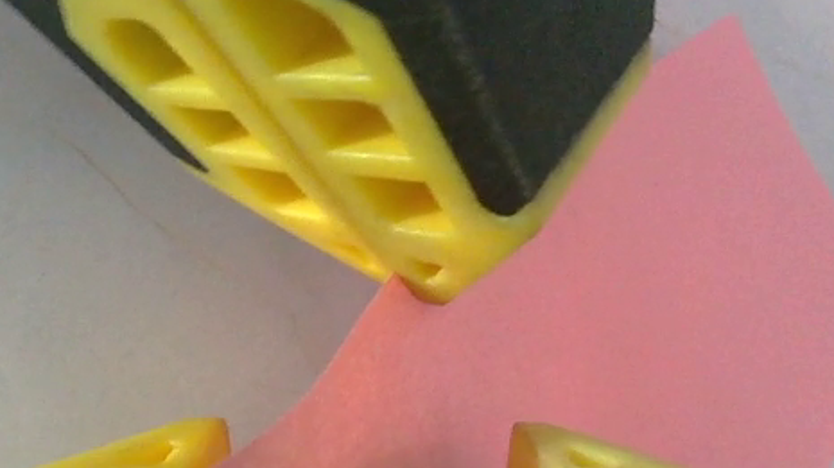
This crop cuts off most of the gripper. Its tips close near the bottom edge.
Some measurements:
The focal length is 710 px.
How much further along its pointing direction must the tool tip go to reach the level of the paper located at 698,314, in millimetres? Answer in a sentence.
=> The fingertips would draw even with the paper located at 698,314 after a forward move of 70 millimetres.
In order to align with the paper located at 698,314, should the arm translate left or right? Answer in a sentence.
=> The paper located at 698,314 is positioned to the gripper's right.
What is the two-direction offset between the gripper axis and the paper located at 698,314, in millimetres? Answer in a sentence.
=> To center the paper located at 698,314 on the tool axis, the gripper moves 78 millimetres right and 27 millimetres down.
